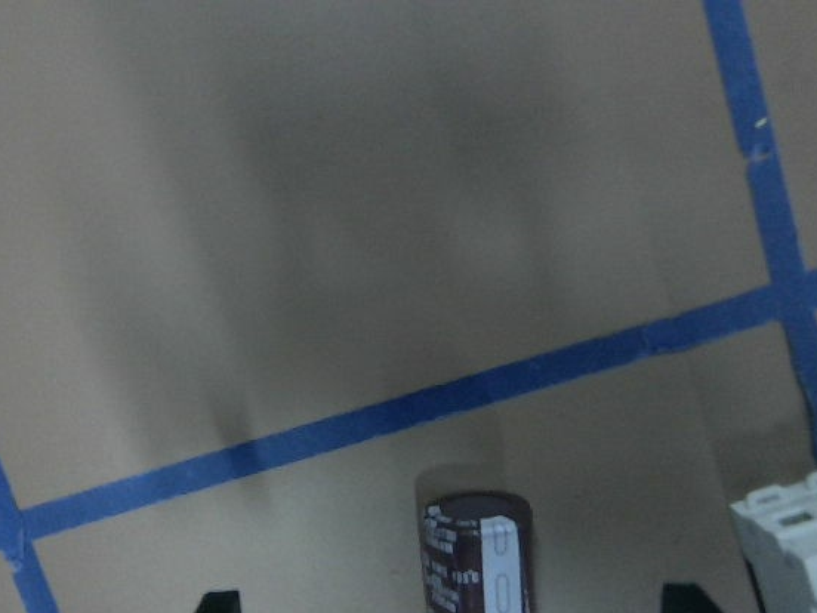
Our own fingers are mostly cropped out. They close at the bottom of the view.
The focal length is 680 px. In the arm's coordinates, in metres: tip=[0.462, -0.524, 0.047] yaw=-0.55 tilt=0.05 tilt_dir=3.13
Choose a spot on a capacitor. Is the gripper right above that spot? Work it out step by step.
Capacitor: pixel (474, 532)
Going straight down, the gripper lands at: (441, 553)
Offset right in the image ≈ 0.008 m
Offset up in the image ≈ 0.007 m
Image right, in the arm's axes = (cos(yaw), sin(yaw)) = (cos(-0.55), sin(-0.55)) = (0.853, -0.523)
Image up, in the arm's axes = (-sin(yaw), cos(yaw)) = (0.523, 0.853)
Move = offset right × image right + offset up × image up = 0.008 × (0.853, -0.523) + 0.007 × (0.523, 0.853) = (0.010, 0.002) m
Target = tip + move = (0.462, -0.524) + (0.010, 0.002) = (0.472, -0.522) m
Length of the move = √(0.010² + 0.002²) = 0.010 m
Lined up (within 0.02 m)? 0.010 < 0.02, so yes
